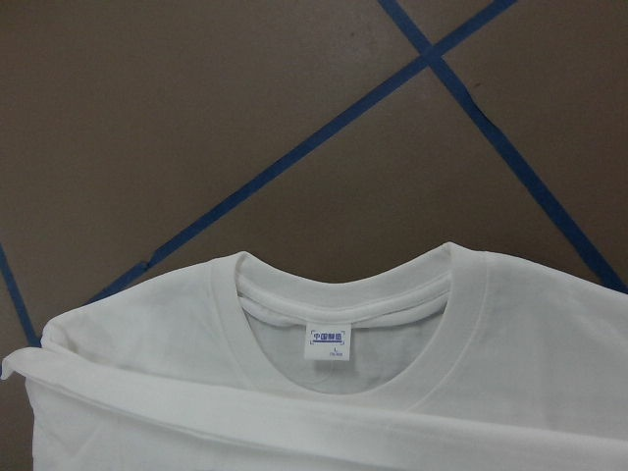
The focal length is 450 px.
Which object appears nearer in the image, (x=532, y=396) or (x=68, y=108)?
(x=532, y=396)

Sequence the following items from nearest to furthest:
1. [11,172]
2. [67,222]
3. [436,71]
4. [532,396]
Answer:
[532,396] < [436,71] < [67,222] < [11,172]

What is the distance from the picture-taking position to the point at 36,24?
0.446 metres

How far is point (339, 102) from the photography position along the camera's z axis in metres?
0.334

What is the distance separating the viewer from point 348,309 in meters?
0.303

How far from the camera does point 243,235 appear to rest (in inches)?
13.38

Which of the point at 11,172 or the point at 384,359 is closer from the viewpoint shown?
the point at 384,359

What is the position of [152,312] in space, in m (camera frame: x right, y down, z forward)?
(-0.123, 0.060, 0.344)

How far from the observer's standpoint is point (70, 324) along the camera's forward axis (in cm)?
37.1

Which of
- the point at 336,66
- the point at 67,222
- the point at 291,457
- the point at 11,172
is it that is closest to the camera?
the point at 291,457

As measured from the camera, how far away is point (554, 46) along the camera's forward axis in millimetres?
293

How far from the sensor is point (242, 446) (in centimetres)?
30.5

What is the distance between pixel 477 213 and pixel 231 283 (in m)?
0.176

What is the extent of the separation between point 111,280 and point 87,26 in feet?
0.797

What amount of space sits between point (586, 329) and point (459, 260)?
7.8 centimetres

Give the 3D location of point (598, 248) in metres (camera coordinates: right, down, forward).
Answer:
(0.168, 0.009, 0.268)

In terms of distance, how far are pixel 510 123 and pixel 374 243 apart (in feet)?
0.387

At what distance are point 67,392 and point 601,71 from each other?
1.416 feet

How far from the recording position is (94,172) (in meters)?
0.392

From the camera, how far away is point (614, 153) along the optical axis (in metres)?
0.273

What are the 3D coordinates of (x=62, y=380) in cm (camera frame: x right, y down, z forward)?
(-19.2, 11.1, 34.3)

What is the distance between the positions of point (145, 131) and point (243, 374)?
216mm
